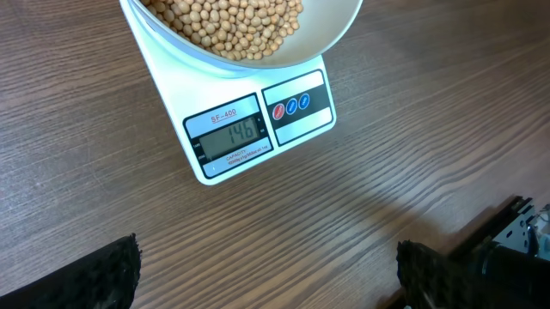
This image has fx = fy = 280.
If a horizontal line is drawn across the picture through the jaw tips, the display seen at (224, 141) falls above it.
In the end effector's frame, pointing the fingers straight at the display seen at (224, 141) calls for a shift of 43mm to the left and 22mm down.
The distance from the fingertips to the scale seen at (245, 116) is 165mm.
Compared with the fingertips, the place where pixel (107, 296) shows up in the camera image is lower.
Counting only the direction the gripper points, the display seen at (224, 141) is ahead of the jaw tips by 149mm.
